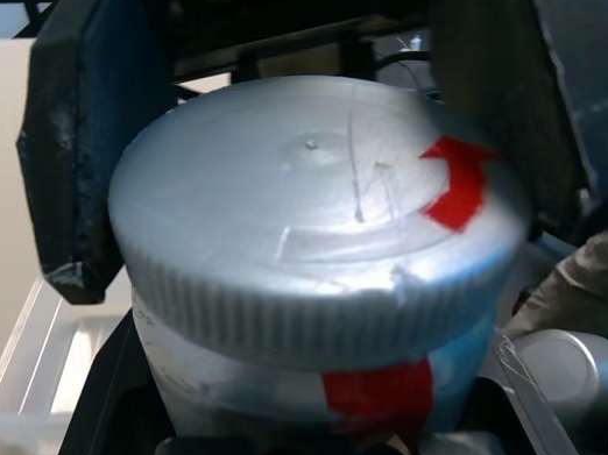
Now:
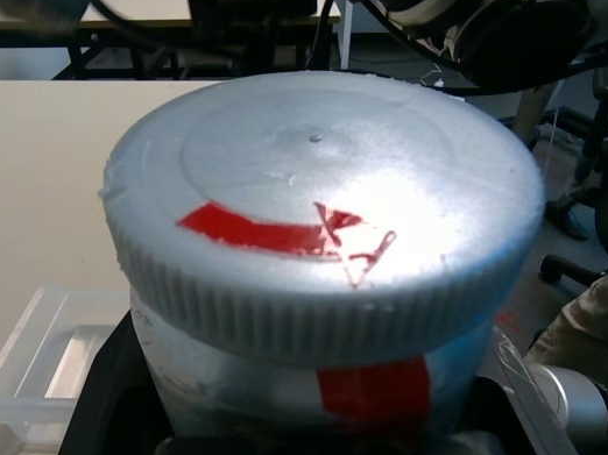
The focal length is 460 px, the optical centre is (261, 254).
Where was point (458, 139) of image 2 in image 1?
moved
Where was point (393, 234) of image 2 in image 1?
moved
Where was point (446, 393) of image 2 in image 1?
on the gripper
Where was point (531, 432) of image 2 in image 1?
on the gripper
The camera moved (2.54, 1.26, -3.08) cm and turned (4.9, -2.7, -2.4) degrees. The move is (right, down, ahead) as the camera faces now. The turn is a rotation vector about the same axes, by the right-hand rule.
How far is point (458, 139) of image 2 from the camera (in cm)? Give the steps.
In image 1: it moved, so can't triangulate
Depth by eye: about 7.1 cm
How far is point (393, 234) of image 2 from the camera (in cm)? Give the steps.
In image 1: it moved, so can't triangulate
Depth by eye: about 5.7 cm
